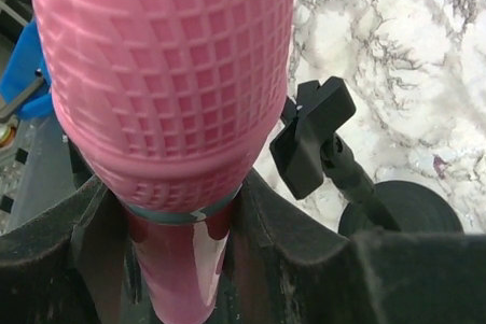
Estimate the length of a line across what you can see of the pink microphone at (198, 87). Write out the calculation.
Actual span ~ 4.0 cm
Edge pixels: (52, 87), (285, 87)
Span in pixels = 285 - 52 = 233 px
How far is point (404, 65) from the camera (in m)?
0.496
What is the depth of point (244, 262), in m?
0.100
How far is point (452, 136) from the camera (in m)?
0.420
